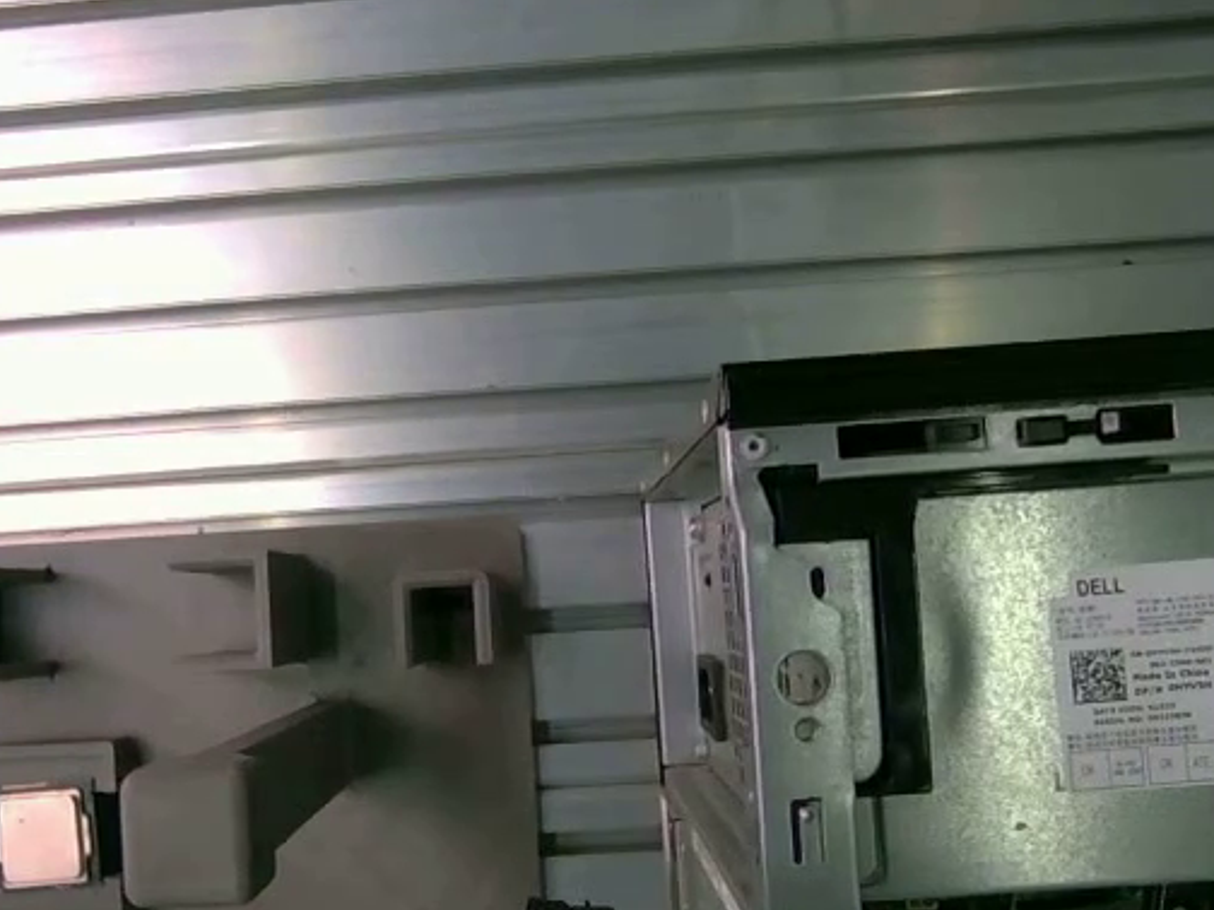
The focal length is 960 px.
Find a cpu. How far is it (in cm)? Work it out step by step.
Location: (42, 836)
Endpoints: (41, 791), (46, 888)
Size in the image = √((46 − 41)² + (888 − 791)²) = 97 px
Real size ≈ 3.3 cm
Distance from the camera = focal length × real size ÷ size in the image = 960 × 3.3 ÷ 97 = 32.7 cm
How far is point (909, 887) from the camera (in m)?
0.179
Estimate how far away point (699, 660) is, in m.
0.314
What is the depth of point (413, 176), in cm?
35.1
